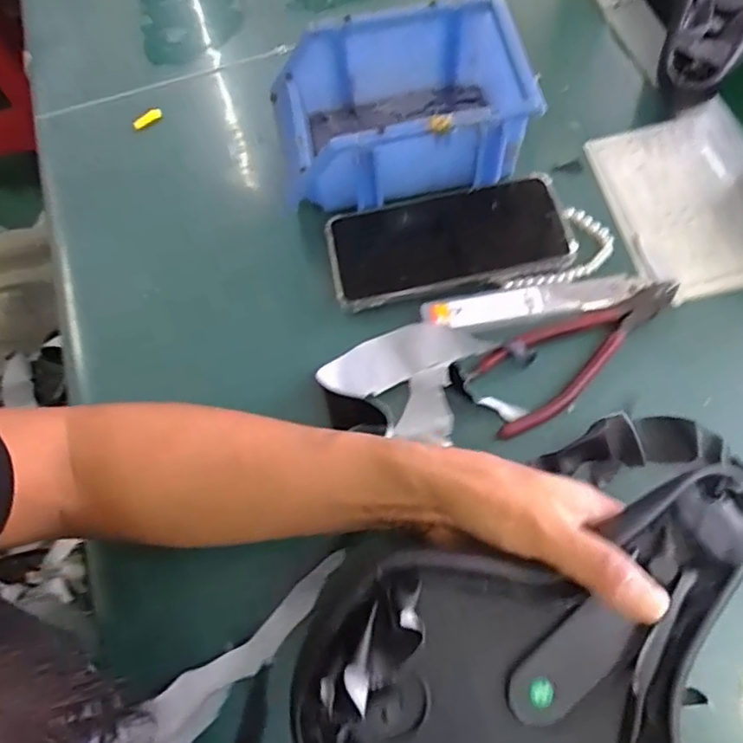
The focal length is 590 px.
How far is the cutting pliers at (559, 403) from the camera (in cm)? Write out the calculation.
Edge pixels: (479, 375), (665, 283)
Physical size across the line of sight ≈ 13.6 cm
Apparent size = sqrt((665 - 479)^2 + (375 - 283)^2) = 208 px
Depth = focal length * physical size / apparent size = 590 * 13.6 / 208 = 38.6 cm
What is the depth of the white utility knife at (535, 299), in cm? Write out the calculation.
Edge pixels: (421, 316), (648, 285)
Physical size across the line of sight ≈ 15.4 cm
Apparent size = sqrt((648 - 421)^2 + (316 - 285)^2) = 229 px
Depth = focal length * physical size / apparent size = 590 * 15.4 / 229 = 39.7 cm
